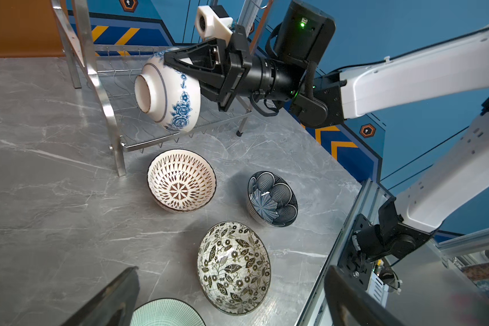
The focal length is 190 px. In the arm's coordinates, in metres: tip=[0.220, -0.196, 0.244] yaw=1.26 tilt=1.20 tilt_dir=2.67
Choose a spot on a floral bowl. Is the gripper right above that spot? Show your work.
Floral bowl: at (234, 269)
Spot straight below the gripper: (172, 314)
Gap right in the picture: about 0.092 m
Gap up in the picture: about 0.062 m
Picture right, in the arm's axes = (cos(yaw), sin(yaw)) = (cos(1.26), sin(1.26)) = (0.306, 0.952)
Picture up, in the arm's axes = (-sin(yaw), cos(yaw)) = (-0.952, 0.306)
Move = gap right * picture right + gap up * picture up = 0.092 * (0.306, 0.952) + 0.062 * (-0.952, 0.306) = (-0.031, 0.107) m
New position = tip + move = (0.220, -0.196) + (-0.031, 0.107) = (0.189, -0.089) m
Length of the move = sqrt((-0.031)^2 + 0.107^2) = 0.111 m
Lined up (within 0.02 m)? 0.111 >= 0.02, so no
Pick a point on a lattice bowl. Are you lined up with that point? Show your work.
Lattice bowl: at (181, 174)
Spot straight below the gripper: (172, 314)
Gap right in the picture: about -0.023 m (measured in the arm's xy plane; from this camera angle, the point appears right of the landing spot)
Gap up in the picture: about 0.206 m
Picture right, in the arm's axes = (cos(yaw), sin(yaw)) = (cos(1.26), sin(1.26)) = (0.306, 0.952)
Picture up, in the arm's axes = (-sin(yaw), cos(yaw)) = (-0.952, 0.306)
Move = gap right * picture right + gap up * picture up = -0.023 * (0.306, 0.952) + 0.206 * (-0.952, 0.306) = (-0.203, 0.041) m
New position = tip + move = (0.220, -0.196) + (-0.203, 0.041) = (0.017, -0.155) m
Length of the move = sqrt((-0.203)^2 + 0.041^2) = 0.207 m
Lined up (within 0.02 m)? 0.207 >= 0.02, so no
